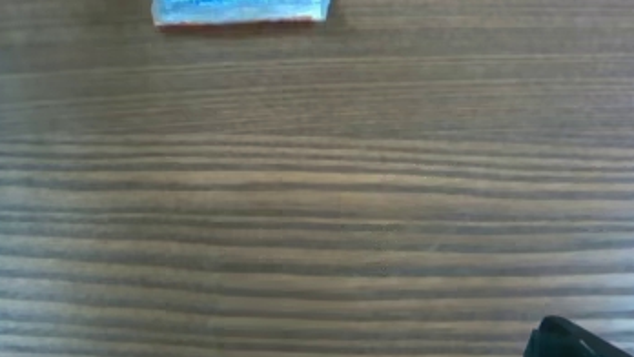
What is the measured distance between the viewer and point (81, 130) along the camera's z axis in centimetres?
22.2

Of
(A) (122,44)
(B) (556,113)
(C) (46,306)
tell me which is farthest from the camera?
(B) (556,113)

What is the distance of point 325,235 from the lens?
0.734ft

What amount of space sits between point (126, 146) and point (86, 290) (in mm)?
57

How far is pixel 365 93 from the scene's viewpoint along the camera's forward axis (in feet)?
0.82

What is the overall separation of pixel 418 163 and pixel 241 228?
0.07m

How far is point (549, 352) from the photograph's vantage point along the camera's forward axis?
0.10 m

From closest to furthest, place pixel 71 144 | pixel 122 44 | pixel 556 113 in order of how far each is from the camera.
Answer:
1. pixel 71 144
2. pixel 122 44
3. pixel 556 113

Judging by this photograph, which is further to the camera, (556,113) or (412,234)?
(556,113)

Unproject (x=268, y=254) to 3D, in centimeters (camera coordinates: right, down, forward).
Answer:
(-1.8, 2.7, 21.7)

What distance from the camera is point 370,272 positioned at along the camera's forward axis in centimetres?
22.1

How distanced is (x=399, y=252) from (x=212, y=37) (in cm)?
11.7

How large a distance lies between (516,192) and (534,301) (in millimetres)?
42

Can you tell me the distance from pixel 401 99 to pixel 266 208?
0.07 meters

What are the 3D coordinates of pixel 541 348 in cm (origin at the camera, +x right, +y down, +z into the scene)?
(3.4, 2.6, 9.8)

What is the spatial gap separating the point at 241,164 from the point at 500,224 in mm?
101

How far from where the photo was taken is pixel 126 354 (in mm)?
195

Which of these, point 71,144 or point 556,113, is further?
point 556,113

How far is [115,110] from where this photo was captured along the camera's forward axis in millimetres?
228

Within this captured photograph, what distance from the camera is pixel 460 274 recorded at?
227 mm

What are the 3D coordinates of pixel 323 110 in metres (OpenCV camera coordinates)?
(0.002, -0.028, 0.244)

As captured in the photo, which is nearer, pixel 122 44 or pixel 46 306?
pixel 46 306

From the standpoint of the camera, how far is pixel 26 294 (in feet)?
0.64
